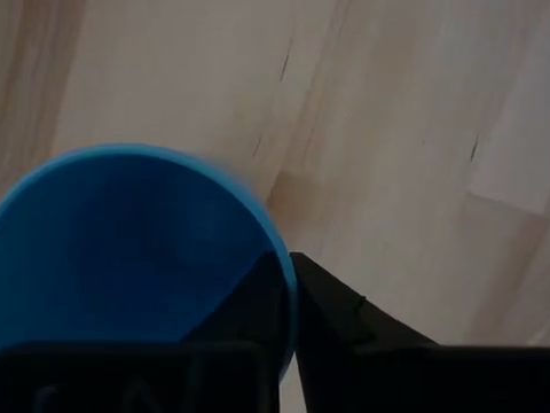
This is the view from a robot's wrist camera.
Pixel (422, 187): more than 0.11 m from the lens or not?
Yes

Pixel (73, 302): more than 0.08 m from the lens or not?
Yes

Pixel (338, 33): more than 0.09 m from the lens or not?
Yes

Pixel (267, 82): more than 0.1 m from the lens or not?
Yes

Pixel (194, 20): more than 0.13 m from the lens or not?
Yes

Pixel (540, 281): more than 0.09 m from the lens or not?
Yes

